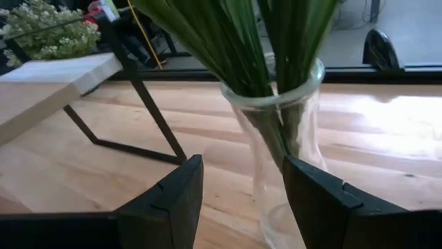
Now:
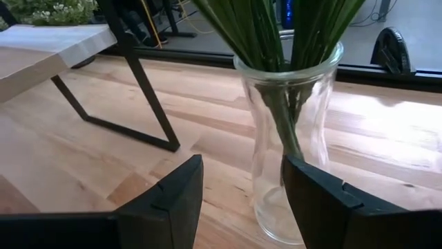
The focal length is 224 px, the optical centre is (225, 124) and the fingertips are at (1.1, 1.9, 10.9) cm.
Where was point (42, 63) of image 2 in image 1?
[57, 94]
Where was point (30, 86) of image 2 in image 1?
[45, 116]
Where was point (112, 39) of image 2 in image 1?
[117, 65]
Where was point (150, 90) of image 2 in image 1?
[155, 109]
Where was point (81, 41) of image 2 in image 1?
[91, 70]
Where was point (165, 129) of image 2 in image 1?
[172, 144]
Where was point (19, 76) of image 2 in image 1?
[37, 107]
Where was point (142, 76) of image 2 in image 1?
[147, 97]
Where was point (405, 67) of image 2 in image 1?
[393, 64]
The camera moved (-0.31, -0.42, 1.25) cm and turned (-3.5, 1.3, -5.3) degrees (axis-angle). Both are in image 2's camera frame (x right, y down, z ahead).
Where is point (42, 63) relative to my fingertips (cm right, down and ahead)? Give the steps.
Same point in image 1: (57, 94)
Lens distortion: small
With the camera's turn undone = (57, 94) rotated by (3.5, -1.3, 5.3) degrees = (51, 63)
Parallax in x = 51 - 42 = 9 px, too small to triangulate
Depth ~ 14.0 cm
Right of the camera ~ -11.6 cm
Down from the camera ~ -3.8 cm
Offset = (right, down, depth) - fingertips = (-11.6, -3.8, 14.0) - (1.1, 1.9, 10.9) = (-12.7, -5.7, 3.1) cm
Would closing now pinch that exact spot? no
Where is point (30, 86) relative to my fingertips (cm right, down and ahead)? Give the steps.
Same point in image 1: (45, 116)
Lens distortion: small
With the camera's turn undone = (45, 116) rotated by (3.5, -1.3, 5.3) degrees = (37, 85)
Parallax in x = 37 - 30 = 7 px, too small to triangulate
Depth ~ 13.8 cm
Right of the camera ~ -12.2 cm
Down from the camera ~ -2.4 cm
Offset = (right, down, depth) - fingertips = (-12.2, -2.4, 13.8) - (1.1, 1.9, 10.9) = (-13.3, -4.3, 2.9) cm
Would closing now pinch that exact spot? no
